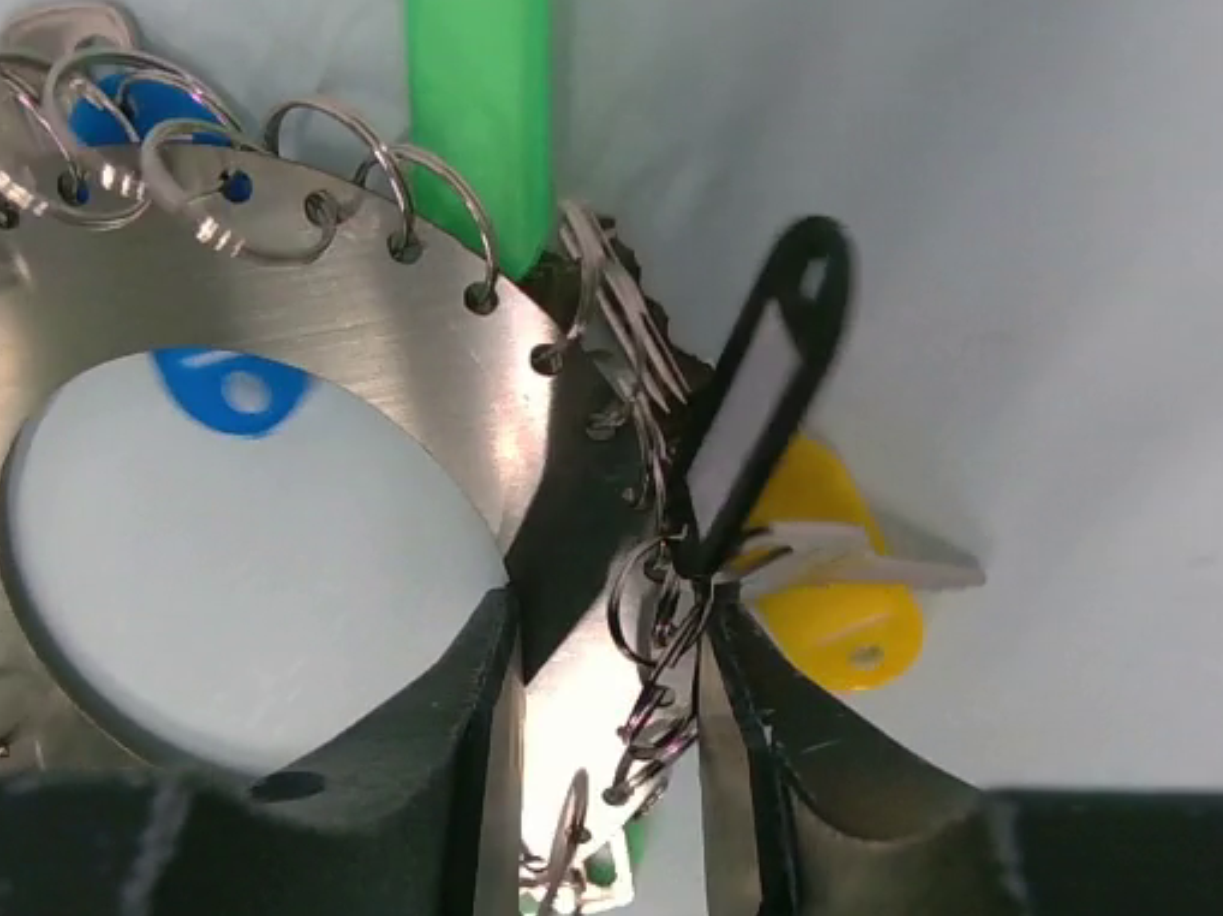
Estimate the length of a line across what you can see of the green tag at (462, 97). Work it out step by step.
Real size ~ 1.8 cm
Edges: (412, 99), (549, 96)
Size in the image = sqrt((549 - 412)**2 + (99 - 96)**2) = 137 px
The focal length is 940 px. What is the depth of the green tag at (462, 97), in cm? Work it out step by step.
Distance = focal length * real size / size in the image = 940 * 1.8 / 137 = 12.4 cm
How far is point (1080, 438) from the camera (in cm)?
14.8
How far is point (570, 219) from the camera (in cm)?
13.2
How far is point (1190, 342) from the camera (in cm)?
14.1
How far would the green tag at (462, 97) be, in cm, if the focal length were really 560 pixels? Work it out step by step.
Distance = focal length * real size / size in the image = 560 * 1.8 / 137 = 7.4 cm
